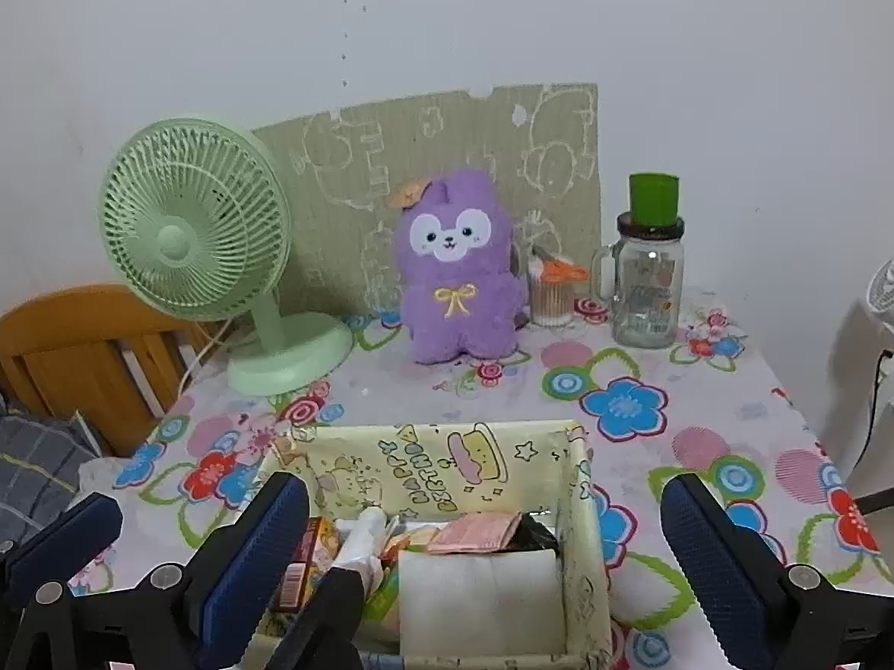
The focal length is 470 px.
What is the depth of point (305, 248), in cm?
60.4
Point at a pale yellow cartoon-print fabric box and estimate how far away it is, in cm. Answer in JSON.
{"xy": [421, 472], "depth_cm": 29.3}
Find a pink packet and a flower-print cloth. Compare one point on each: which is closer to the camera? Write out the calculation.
Pink packet: pixel (489, 530), depth ≈ 24.4 cm
Flower-print cloth: pixel (705, 406), depth ≈ 40.5 cm
Depths: 24.4 < 40.5
Answer: pink packet
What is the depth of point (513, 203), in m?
0.567
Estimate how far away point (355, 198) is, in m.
0.568
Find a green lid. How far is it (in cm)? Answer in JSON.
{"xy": [654, 191], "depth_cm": 41.5}
